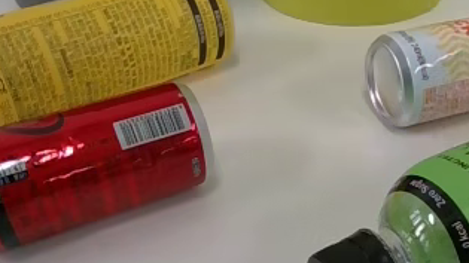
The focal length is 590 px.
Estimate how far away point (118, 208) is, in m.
0.26
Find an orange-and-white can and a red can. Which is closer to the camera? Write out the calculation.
Orange-and-white can: pixel (444, 69), depth ≈ 30.6 cm
Red can: pixel (20, 184), depth ≈ 23.5 cm
Comparison: 23.5 < 30.6
Closer: red can
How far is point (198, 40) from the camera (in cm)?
35.4
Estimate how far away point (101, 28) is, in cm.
32.7
